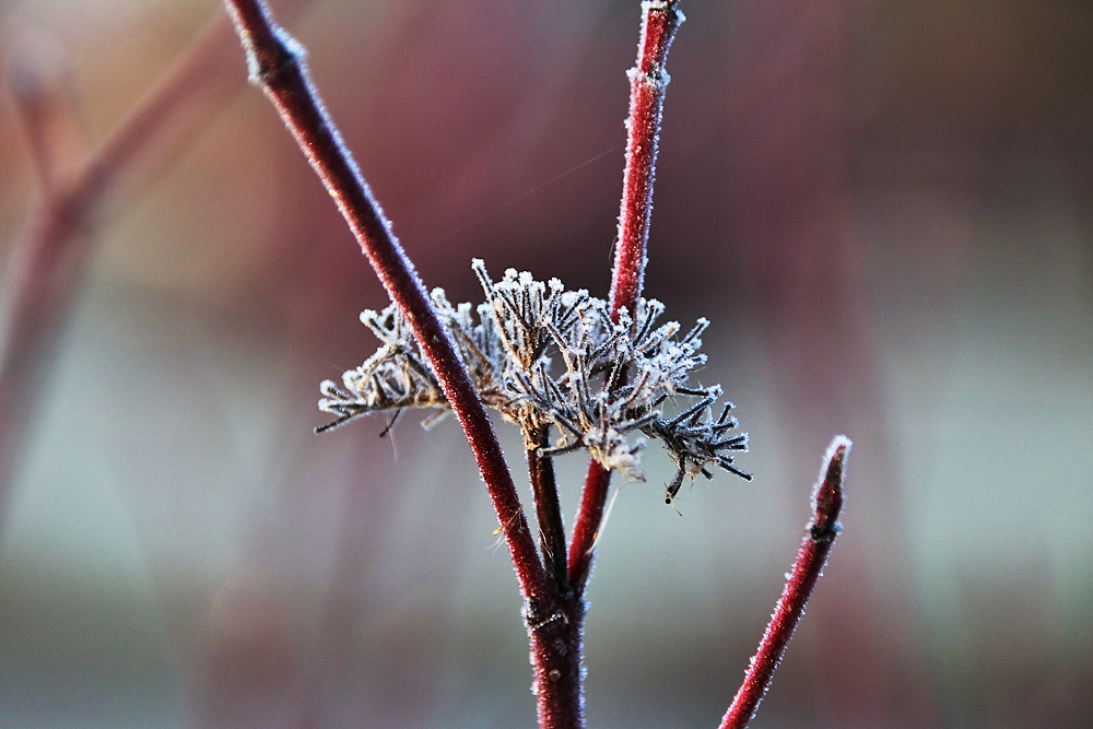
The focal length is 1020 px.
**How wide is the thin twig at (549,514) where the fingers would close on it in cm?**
0.3 centimetres

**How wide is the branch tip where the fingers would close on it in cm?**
0.3 centimetres

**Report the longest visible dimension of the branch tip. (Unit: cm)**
1.2 centimetres

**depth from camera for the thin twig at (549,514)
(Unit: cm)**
12.4 centimetres

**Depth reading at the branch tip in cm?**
11.2 centimetres

